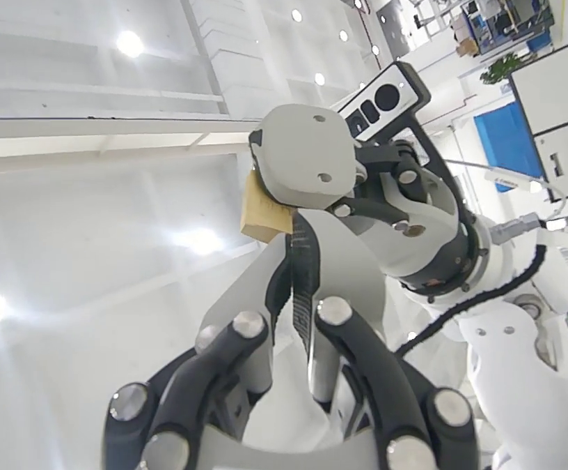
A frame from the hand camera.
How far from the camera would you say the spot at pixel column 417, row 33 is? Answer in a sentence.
Along the camera's viewing axis, the spot at pixel column 417, row 33 is 597 cm out.
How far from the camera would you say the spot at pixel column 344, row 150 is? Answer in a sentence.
Along the camera's viewing axis, the spot at pixel column 344, row 150 is 16 cm out.
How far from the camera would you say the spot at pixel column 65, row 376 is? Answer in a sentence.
Along the camera's viewing axis, the spot at pixel column 65, row 376 is 229 cm out.
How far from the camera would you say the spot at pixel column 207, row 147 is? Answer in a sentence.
Along the camera's viewing axis, the spot at pixel column 207, row 147 is 324 cm out.
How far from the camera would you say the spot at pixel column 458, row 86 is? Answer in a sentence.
Along the camera's viewing axis, the spot at pixel column 458, row 86 is 570 cm out.
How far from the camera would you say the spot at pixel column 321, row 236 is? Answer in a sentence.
Along the camera's viewing axis, the spot at pixel column 321, row 236 is 11 cm out.
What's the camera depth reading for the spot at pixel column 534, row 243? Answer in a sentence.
The spot at pixel column 534, row 243 sits 28 cm from the camera.
